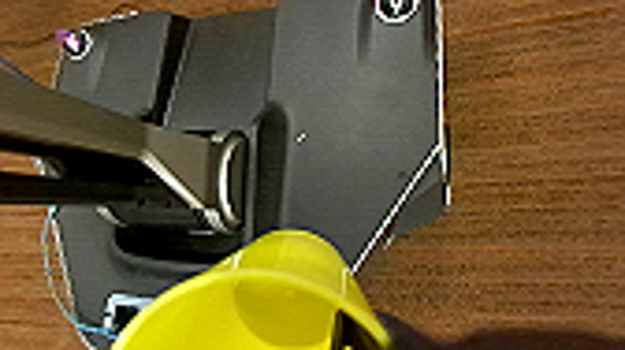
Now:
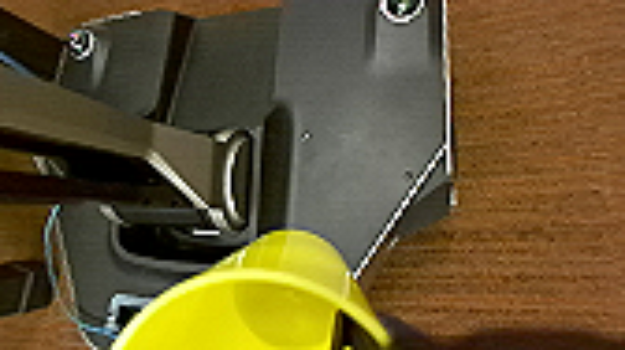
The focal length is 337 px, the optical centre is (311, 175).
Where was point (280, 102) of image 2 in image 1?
[276, 103]
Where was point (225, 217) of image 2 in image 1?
[221, 218]
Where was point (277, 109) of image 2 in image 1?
[272, 110]
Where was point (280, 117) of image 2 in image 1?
[276, 117]
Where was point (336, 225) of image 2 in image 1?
[331, 225]
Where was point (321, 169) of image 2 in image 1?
[316, 169]
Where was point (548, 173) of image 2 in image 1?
[543, 172]
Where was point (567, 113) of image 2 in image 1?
[561, 112]
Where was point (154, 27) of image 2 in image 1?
[150, 28]
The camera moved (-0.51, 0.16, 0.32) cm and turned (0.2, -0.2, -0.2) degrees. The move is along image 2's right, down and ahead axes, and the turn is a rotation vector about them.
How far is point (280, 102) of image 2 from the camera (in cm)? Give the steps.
Match in image 1: (276, 103)
Lens distortion: small
Without the rotation = (276, 103) rotated by (-0.2, 0.2, 0.2) degrees = (277, 104)
Parallax in x = 277 − 280 = -3 px, too small to triangulate
Depth ≈ 46.0 cm
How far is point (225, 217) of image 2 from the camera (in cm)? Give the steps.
Match in image 1: (221, 218)
Lens distortion: small
Without the rotation = (221, 218) rotated by (-0.2, 0.2, 0.2) degrees = (222, 219)
Parallax in x = 222 − 225 = -3 px, too small to triangulate
Depth ≈ 36.4 cm
